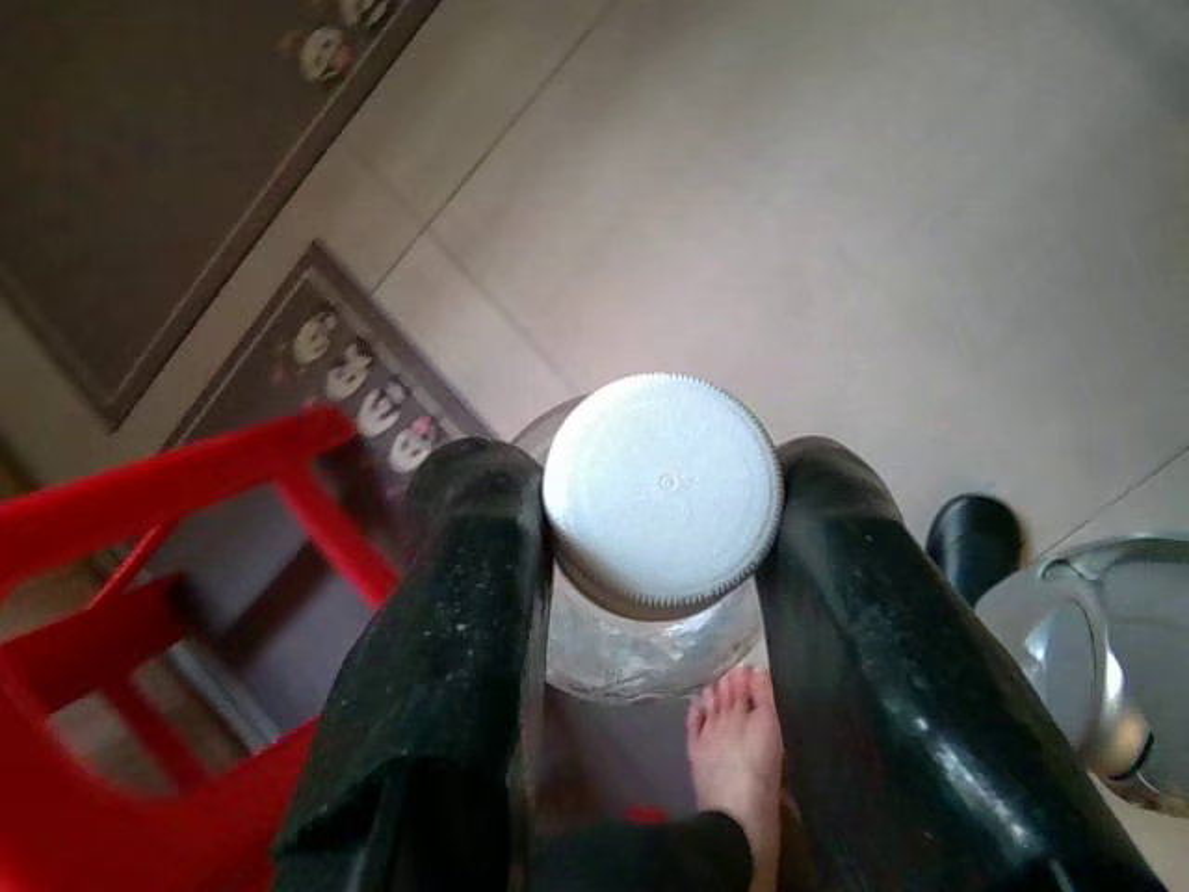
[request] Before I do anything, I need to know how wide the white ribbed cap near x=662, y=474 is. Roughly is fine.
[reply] 3 cm
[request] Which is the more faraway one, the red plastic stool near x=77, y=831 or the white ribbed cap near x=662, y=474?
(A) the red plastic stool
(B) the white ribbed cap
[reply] A
